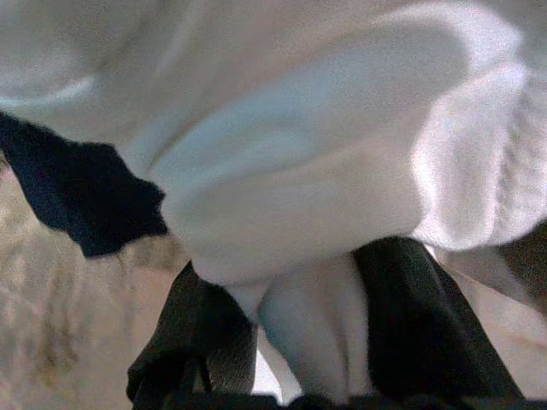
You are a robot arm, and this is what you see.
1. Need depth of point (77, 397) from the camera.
82.7cm.
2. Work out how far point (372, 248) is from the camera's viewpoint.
6.4cm.
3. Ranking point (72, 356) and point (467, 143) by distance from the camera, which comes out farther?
Point (72, 356).
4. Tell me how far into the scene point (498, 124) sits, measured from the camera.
6.4cm.
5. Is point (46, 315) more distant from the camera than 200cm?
No.
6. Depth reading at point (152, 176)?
6.5cm.
